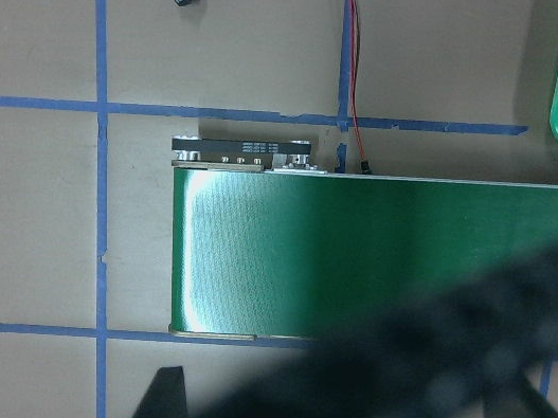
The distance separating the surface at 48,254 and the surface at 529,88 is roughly 51.6 centimeters.
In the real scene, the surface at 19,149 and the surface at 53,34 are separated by 12.0 centimeters, point to point.
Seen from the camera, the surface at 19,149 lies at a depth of 49.9 centimeters.
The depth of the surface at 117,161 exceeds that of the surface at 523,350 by 31.1 centimeters.
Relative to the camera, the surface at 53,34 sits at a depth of 47.9 centimeters.
